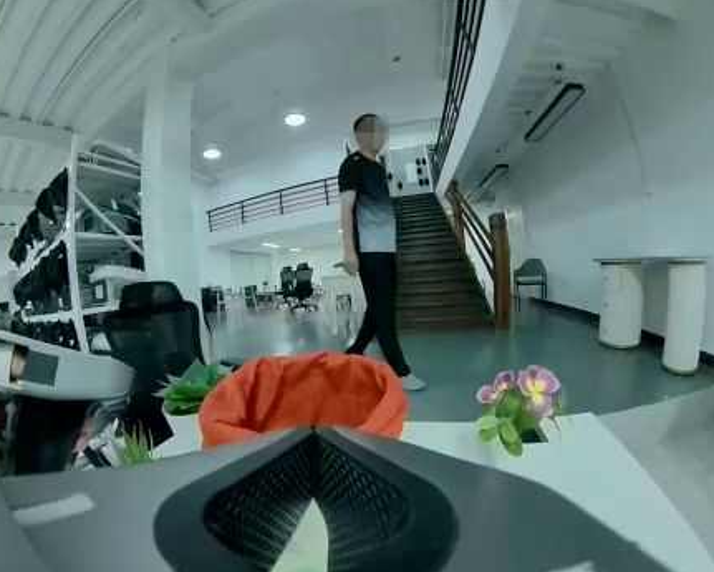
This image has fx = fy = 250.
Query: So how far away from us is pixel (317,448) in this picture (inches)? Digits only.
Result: 3.6
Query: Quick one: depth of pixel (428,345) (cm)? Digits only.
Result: 243.2
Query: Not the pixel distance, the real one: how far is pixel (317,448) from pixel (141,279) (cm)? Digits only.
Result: 168.3
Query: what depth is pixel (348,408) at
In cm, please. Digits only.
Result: 27.6
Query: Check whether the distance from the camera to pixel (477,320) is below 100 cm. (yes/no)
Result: No.
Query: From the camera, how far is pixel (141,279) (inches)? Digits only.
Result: 46.8
